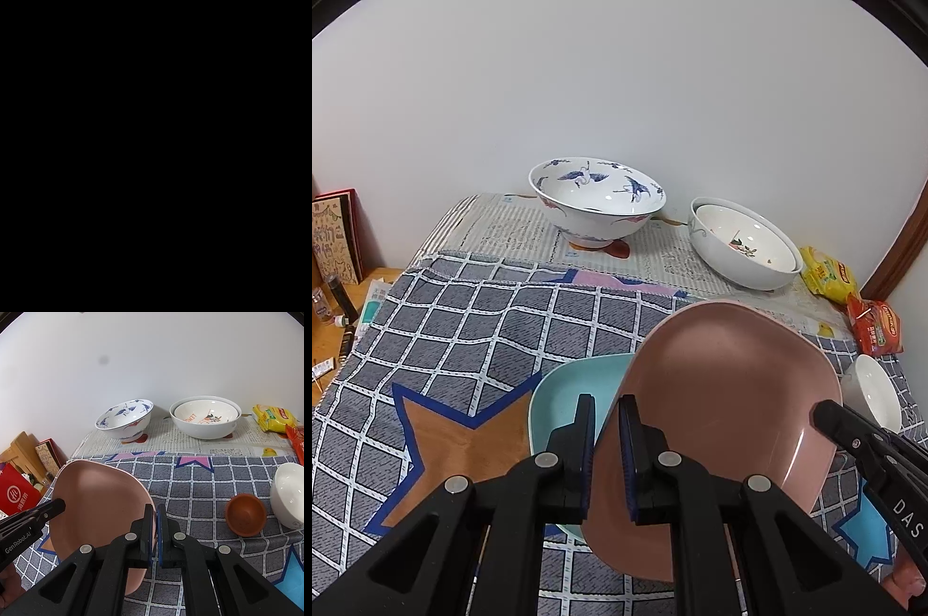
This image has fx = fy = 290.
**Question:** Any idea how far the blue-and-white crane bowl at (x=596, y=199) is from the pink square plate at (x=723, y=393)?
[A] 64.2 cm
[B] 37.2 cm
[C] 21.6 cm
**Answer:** B

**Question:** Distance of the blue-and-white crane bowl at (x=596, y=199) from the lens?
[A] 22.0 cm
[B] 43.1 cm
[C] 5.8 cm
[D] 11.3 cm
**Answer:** B

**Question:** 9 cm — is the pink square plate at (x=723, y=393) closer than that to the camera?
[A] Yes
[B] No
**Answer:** B

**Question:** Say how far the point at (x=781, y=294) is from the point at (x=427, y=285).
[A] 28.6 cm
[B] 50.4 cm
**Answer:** B

